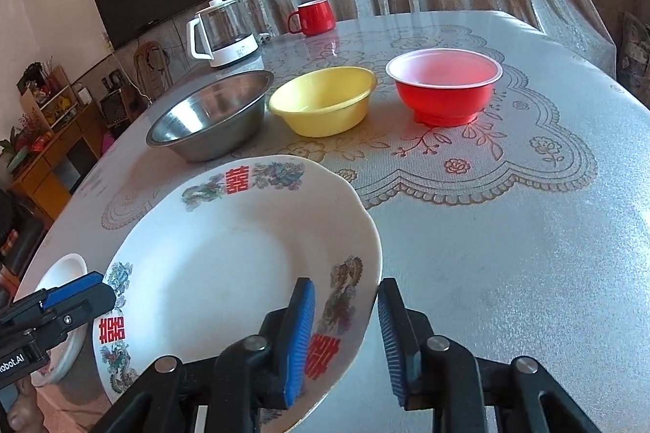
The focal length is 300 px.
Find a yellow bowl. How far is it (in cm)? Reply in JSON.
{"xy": [320, 99], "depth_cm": 34.0}
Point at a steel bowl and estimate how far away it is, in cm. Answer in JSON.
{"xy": [231, 96], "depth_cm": 35.7}
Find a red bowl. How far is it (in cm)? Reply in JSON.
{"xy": [439, 88], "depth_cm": 22.4}
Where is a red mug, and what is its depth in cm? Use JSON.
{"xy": [315, 15], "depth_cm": 63.1}
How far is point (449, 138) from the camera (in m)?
0.261
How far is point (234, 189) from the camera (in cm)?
20.5
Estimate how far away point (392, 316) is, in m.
0.092
